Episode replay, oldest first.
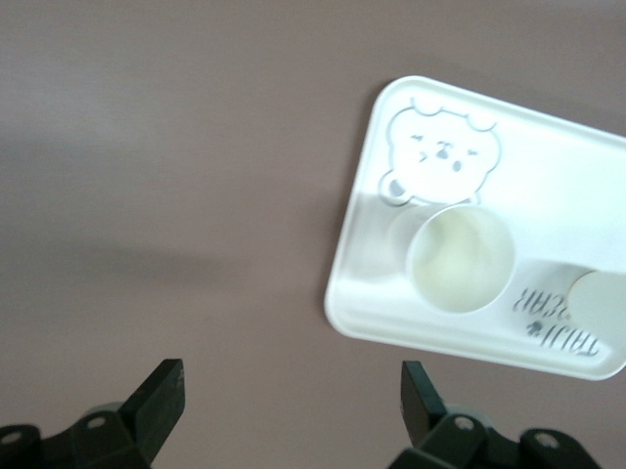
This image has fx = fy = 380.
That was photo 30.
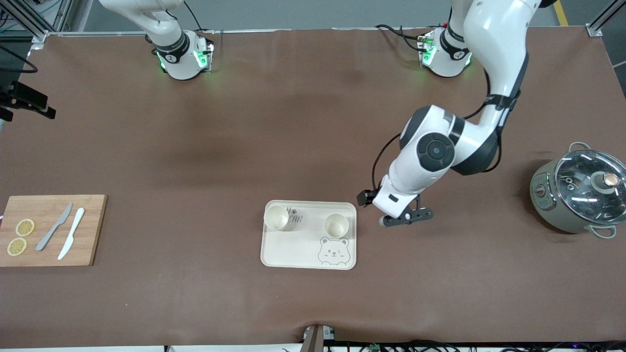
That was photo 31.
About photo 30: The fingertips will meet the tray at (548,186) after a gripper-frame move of 0.216 m right, 0.094 m up and 0.179 m forward.
